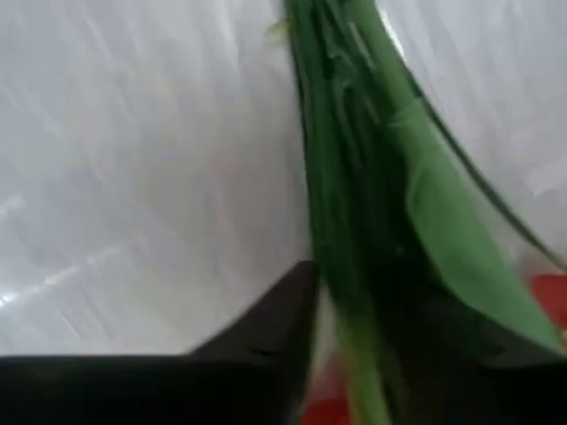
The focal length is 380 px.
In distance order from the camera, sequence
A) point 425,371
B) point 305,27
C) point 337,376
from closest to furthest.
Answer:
point 425,371, point 305,27, point 337,376

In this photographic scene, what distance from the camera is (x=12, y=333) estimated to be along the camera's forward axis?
0.120m

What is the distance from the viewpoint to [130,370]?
0.036 m

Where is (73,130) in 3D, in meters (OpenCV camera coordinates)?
(-0.054, -0.021, 0.104)

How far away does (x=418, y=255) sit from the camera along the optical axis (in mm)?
102

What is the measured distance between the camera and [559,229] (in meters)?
0.101

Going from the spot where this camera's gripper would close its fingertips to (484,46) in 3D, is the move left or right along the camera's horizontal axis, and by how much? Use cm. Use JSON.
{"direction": "right", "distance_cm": 3.1}

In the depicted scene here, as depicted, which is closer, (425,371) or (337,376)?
(425,371)

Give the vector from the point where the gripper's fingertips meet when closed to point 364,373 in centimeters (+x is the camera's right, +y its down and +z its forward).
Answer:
(0.4, 2.7, 0.0)

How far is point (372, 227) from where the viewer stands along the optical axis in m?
0.103

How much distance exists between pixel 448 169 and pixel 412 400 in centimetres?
5.8

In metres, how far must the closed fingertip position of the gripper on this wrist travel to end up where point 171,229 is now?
0.052

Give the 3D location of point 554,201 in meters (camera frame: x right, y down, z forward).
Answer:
(0.075, -0.003, 0.099)

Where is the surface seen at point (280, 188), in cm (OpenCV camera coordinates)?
(-0.1, -0.7, 10.4)

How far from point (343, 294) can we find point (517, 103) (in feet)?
0.225

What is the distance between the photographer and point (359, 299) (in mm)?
106

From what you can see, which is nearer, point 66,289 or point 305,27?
point 305,27

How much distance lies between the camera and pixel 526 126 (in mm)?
95

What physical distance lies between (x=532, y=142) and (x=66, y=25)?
4.79 inches

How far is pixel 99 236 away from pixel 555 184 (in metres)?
0.126

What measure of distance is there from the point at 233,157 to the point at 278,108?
18 millimetres

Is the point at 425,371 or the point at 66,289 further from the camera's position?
the point at 66,289

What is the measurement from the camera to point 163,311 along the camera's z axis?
11.5 cm

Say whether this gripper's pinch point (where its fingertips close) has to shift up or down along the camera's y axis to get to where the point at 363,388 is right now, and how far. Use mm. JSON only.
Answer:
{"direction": "down", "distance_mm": 33}

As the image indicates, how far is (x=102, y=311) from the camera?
0.116 metres

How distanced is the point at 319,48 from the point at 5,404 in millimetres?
89

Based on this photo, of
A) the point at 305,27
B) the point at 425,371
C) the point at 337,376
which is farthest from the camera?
the point at 337,376
